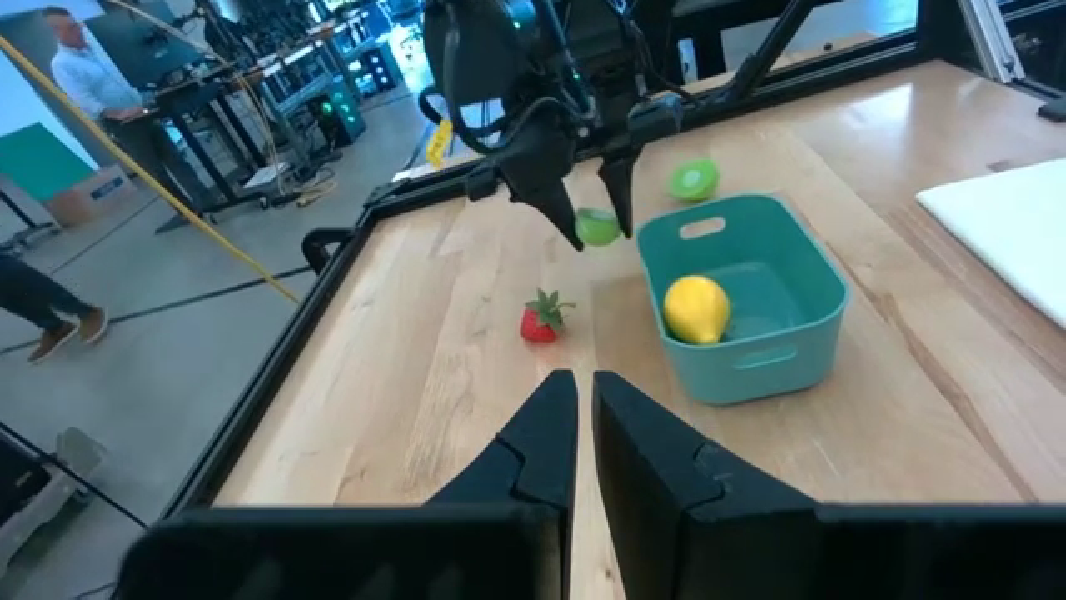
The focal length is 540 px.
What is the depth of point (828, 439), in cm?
28.4
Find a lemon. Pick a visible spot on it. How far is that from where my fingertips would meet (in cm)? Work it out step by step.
Where the fingertips would meet: at (587, 400), depth ≈ 11.0 cm
Lemon: at (697, 307), depth ≈ 34.6 cm
Ahead = object depth − fingertip depth = 34.6 − 11.0 = 23.6 cm
Right of the fingertips ≈ 9.2 cm
Down from the fingertips ≈ -1.8 cm
Total distance = √(ahead² + right² + down²) = √(23.6² + 9.2² + (-1.8)²) = 25.4 cm
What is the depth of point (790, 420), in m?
0.30
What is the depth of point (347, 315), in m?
0.57
